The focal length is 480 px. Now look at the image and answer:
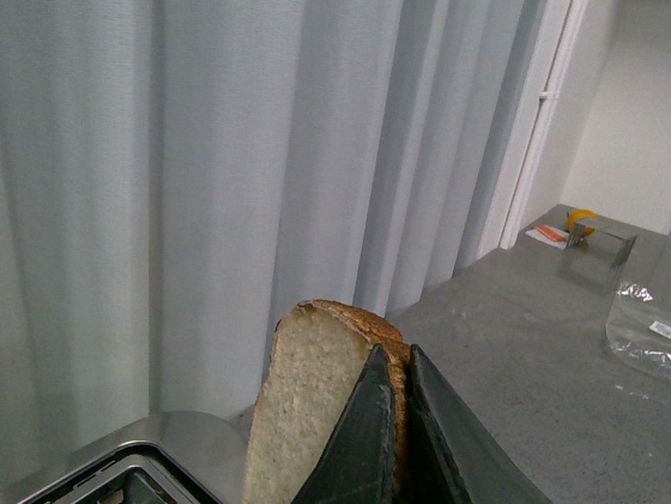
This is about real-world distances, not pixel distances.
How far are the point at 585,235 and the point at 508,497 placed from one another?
116.7 centimetres

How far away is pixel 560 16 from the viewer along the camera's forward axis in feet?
2.677

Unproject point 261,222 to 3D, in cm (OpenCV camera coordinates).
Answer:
(-6.7, -2.7, 43.8)

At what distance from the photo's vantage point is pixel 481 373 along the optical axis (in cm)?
63.1

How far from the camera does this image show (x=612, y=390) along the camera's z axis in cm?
63.2

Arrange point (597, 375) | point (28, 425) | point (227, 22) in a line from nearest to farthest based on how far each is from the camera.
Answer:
1. point (227, 22)
2. point (28, 425)
3. point (597, 375)

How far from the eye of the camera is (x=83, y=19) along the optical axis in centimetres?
28.7

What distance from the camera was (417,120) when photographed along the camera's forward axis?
573 millimetres

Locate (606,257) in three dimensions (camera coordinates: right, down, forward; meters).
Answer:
(0.629, 0.012, 1.090)

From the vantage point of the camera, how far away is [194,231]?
43.3 centimetres

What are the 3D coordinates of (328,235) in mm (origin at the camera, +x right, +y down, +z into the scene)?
(-8, -19, 558)

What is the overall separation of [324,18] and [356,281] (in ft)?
1.118

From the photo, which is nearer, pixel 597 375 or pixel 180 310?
pixel 180 310

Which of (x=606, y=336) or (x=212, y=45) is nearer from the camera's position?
(x=212, y=45)

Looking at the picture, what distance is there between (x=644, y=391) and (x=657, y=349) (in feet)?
0.355

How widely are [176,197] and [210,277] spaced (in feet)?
0.264

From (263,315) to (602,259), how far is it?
898mm

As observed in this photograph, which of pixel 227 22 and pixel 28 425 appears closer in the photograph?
pixel 227 22

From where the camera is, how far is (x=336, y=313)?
110 mm

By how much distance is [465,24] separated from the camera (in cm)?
58.9

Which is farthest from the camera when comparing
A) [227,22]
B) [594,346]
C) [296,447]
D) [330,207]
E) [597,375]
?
[594,346]

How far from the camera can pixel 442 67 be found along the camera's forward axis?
60.1cm

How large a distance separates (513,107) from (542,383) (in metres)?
0.460
